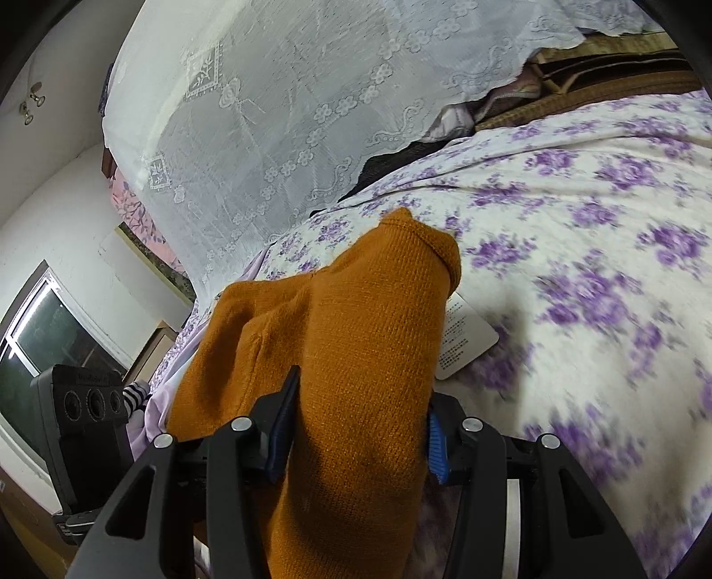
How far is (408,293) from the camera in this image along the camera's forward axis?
104 millimetres

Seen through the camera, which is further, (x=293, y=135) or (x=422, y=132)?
(x=293, y=135)

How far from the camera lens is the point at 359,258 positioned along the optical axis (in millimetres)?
121

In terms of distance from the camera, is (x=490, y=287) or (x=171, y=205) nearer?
(x=490, y=287)

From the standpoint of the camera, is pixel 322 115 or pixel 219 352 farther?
pixel 322 115

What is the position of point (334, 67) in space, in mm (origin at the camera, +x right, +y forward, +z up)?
(-50, 413, 491)

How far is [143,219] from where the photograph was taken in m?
1.214

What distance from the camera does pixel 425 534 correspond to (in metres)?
0.096

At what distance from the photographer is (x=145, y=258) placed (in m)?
1.384

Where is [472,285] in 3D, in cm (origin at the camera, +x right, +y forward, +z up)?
(9.0, 20.4, 1.4)

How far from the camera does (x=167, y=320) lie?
4.787 ft

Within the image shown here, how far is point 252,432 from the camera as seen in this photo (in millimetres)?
74

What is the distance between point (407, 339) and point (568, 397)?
89mm

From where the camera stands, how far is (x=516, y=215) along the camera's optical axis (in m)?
0.213

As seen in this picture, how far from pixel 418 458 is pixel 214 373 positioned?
12.7 cm

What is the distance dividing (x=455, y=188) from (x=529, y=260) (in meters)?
0.175

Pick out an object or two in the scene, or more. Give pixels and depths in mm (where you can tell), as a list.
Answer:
- bedspread (579, 232): 155 mm
- window (40, 339)
- white paper tag (467, 339): 170 mm

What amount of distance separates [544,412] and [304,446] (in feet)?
0.357
